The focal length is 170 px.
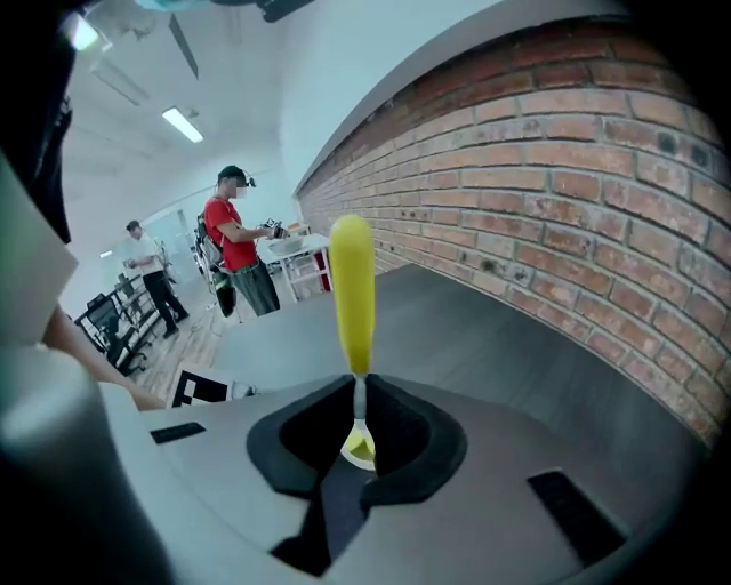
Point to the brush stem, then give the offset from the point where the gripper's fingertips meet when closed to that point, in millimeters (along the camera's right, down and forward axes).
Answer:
[359, 400], offset (3, 16, -10)

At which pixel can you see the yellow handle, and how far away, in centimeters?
(350, 291), 7.7 centimeters

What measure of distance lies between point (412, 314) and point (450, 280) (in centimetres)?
23.7

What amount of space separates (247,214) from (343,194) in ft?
9.904

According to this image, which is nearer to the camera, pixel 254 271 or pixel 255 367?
pixel 255 367

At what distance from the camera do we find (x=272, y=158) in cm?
274.6

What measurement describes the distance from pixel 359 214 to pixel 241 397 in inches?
43.86

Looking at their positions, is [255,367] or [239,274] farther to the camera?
[239,274]

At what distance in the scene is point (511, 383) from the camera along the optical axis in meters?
0.230

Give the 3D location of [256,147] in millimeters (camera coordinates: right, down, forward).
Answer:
(-2190, -2848, 2522)

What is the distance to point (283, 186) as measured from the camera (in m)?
3.070

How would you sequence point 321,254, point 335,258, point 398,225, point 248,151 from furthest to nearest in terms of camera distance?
1. point 248,151
2. point 321,254
3. point 398,225
4. point 335,258

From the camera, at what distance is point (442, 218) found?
1.737ft

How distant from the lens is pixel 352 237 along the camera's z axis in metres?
0.067

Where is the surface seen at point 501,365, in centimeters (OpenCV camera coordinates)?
(26.5, 14.7, 26.7)

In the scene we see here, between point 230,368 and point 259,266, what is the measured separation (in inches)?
44.60

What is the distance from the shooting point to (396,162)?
0.609 m

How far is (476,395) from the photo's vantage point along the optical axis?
233 mm

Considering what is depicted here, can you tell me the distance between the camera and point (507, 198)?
318 millimetres
